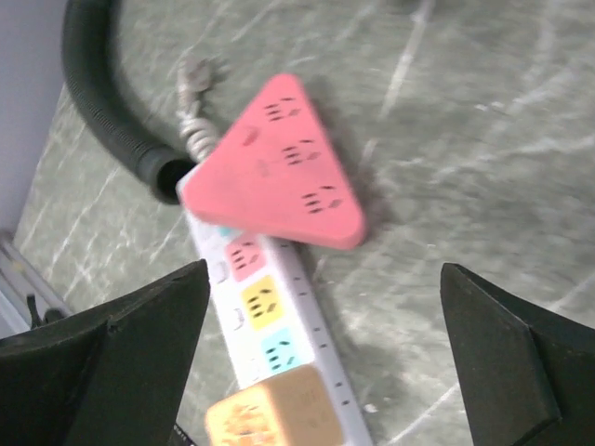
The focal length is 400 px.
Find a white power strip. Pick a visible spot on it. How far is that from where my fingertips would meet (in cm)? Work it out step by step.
Where the fingertips would meet: at (325, 271), depth ≈ 14.9 cm
White power strip: at (277, 338), depth ≈ 30.2 cm
Forward = object depth - fingertip depth = 30.2 - 14.9 = 15.3 cm
Right of the fingertips ≈ -4.2 cm
Down from the fingertips ≈ 6.9 cm
Distance = √(forward² + right² + down²) = √(15.3² + (-4.2)² + 6.9²) = 17.3 cm
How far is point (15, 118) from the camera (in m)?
0.556
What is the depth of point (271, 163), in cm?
30.0
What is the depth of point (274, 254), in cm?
31.3
